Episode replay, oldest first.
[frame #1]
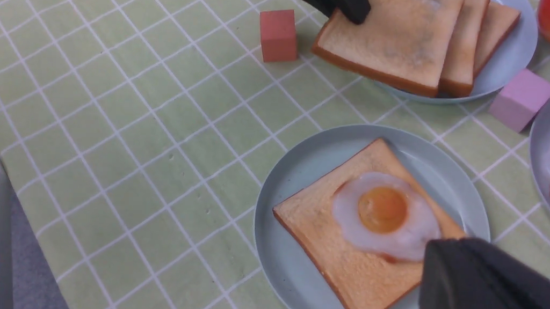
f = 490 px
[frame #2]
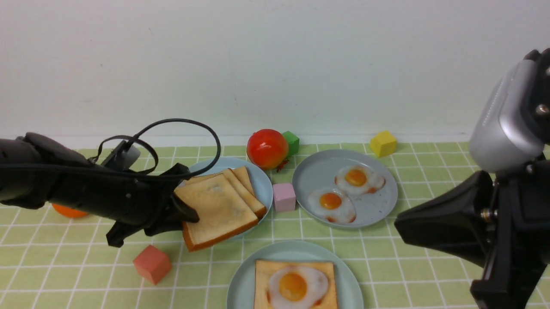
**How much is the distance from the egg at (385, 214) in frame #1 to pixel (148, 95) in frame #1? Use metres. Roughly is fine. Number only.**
0.26

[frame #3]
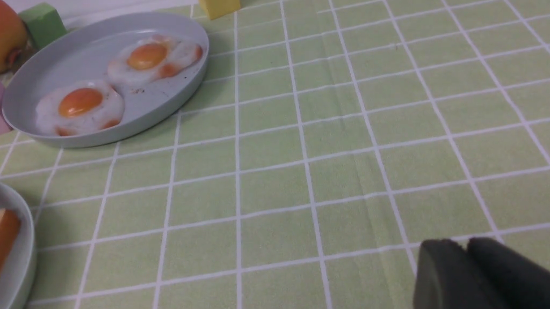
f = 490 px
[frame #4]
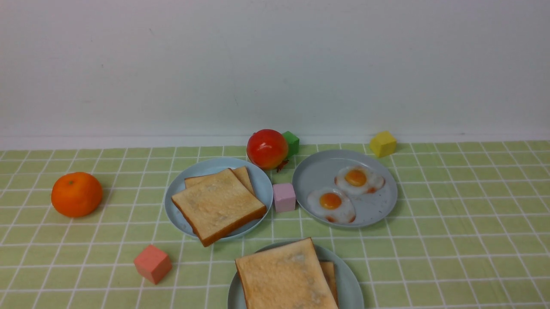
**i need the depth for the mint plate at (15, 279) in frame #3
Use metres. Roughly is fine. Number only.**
0.30

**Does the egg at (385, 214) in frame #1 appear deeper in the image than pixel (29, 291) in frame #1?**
No

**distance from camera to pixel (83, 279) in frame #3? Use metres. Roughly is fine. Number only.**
0.29

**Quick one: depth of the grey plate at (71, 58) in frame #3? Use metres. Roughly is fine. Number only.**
0.48

